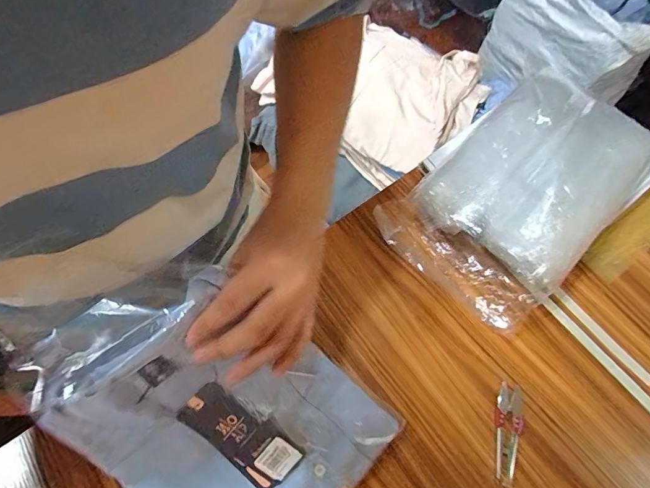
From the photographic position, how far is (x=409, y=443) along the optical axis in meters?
0.42

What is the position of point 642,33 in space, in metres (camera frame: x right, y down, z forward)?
(0.752, -0.501, 0.944)

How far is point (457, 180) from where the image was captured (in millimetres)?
473

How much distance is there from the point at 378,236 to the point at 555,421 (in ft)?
0.90

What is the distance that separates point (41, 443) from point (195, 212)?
0.30 meters

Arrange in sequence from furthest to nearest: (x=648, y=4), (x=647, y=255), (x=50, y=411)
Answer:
(x=648, y=4), (x=647, y=255), (x=50, y=411)

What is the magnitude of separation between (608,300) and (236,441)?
45.2 cm

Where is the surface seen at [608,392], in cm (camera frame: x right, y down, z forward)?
(30.9, 16.1, 44.4)

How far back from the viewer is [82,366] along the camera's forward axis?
310 mm

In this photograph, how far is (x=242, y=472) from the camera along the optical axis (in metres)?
0.37

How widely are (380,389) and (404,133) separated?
1.751 ft

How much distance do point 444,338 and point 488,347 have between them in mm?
50

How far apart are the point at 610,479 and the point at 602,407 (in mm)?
67

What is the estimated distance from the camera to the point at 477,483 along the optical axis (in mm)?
410

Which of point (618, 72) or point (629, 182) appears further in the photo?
point (618, 72)

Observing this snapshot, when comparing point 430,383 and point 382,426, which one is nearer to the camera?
point 382,426

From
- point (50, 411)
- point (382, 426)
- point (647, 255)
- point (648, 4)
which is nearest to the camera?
point (50, 411)

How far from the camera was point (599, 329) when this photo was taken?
46.7 cm

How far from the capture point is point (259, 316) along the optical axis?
28.5 centimetres

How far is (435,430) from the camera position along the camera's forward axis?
16.87 inches

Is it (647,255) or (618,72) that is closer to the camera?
(647,255)

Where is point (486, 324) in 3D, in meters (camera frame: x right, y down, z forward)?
(0.187, 0.093, 0.466)

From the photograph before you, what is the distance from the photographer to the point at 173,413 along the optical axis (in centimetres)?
33.8
